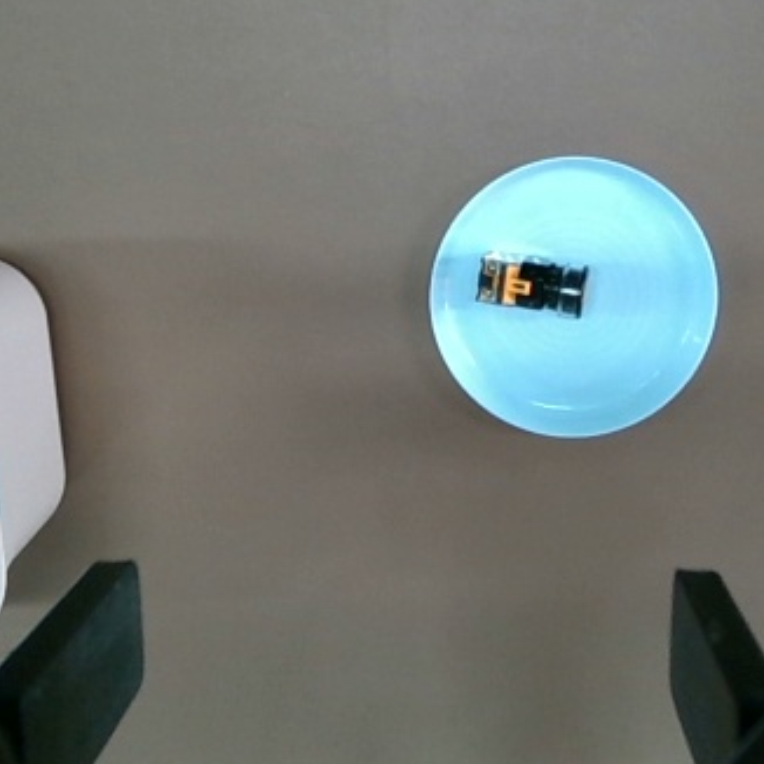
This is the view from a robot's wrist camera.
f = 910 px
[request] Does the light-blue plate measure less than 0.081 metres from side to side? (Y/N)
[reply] N
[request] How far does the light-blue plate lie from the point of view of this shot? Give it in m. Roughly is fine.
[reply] approx. 0.61 metres
